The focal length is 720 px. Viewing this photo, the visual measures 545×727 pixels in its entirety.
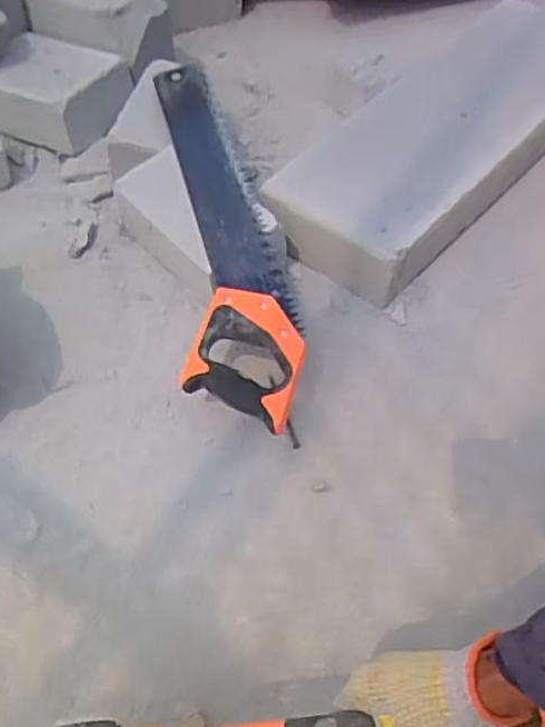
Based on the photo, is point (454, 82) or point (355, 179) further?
point (454, 82)

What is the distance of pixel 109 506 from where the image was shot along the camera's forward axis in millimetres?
707

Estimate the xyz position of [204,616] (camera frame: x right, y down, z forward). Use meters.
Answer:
(-0.063, 0.231, 0.637)

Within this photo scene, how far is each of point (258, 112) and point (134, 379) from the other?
50.2cm

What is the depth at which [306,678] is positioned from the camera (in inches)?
23.79

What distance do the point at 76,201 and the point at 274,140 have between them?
0.294 metres

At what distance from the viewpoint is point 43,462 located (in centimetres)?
74.0

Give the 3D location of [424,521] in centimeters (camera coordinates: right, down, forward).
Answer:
(14.7, 15.5, 69.5)

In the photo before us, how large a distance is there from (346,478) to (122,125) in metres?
0.553

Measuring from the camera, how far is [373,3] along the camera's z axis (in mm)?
1199

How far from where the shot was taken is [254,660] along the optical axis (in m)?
0.615

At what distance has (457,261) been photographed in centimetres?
89.3

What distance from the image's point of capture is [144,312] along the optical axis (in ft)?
2.839

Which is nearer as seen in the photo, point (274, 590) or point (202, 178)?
point (274, 590)

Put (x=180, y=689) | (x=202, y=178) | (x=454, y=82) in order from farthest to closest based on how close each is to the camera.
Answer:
(x=454, y=82), (x=202, y=178), (x=180, y=689)

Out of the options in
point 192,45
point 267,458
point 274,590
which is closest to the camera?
point 274,590

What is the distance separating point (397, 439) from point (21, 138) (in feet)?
2.379

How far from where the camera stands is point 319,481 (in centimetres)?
71.9

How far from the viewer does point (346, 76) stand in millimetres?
1054

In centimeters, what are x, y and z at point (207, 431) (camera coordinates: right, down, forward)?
(-6.9, 7.4, 76.0)

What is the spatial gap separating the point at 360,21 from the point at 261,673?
99.3 centimetres

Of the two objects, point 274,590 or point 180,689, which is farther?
point 274,590

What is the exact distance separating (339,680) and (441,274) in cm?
48.9
